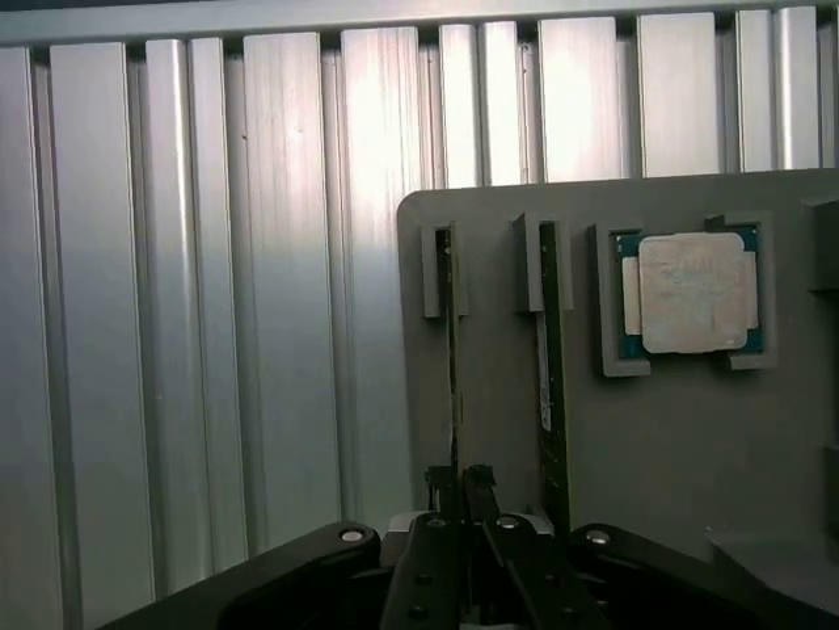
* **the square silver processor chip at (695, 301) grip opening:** 1.6 inches
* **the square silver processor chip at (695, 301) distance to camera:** 7.4 inches
